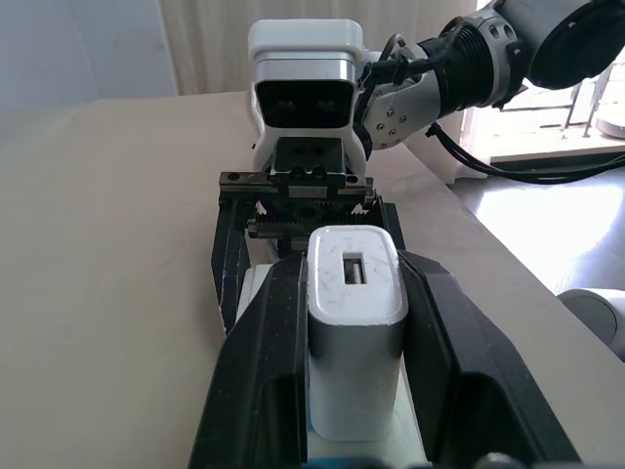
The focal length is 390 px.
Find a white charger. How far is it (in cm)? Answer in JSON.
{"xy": [355, 343], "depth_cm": 8.0}
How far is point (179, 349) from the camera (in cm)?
18.0
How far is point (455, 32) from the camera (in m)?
0.25
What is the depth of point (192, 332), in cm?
18.8
